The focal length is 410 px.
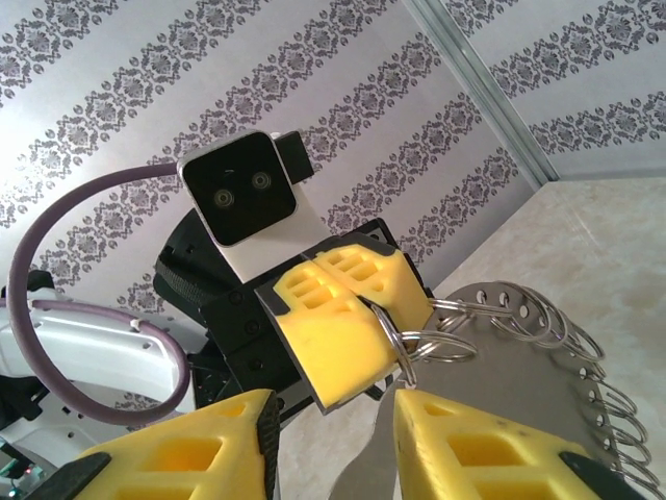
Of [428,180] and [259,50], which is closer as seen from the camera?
[259,50]

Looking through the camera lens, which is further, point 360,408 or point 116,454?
point 360,408

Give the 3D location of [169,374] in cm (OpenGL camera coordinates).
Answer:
(-12.0, -8.7, -29.7)

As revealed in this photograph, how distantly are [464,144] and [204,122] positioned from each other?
487mm

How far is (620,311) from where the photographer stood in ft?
1.432

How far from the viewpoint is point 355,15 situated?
722 mm

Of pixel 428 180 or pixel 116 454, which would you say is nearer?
pixel 116 454

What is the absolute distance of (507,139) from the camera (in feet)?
2.627

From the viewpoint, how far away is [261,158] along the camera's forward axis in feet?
0.587

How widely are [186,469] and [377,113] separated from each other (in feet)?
2.471

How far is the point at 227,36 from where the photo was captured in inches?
27.07

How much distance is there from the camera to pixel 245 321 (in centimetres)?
18.2

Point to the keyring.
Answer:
(457, 359)

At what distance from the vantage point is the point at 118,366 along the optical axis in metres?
0.310

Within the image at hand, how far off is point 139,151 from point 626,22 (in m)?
0.721

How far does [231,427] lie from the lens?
0.238 ft

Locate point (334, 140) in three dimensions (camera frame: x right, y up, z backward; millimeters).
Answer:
(2, 209, -749)

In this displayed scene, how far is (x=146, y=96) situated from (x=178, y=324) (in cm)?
50.9
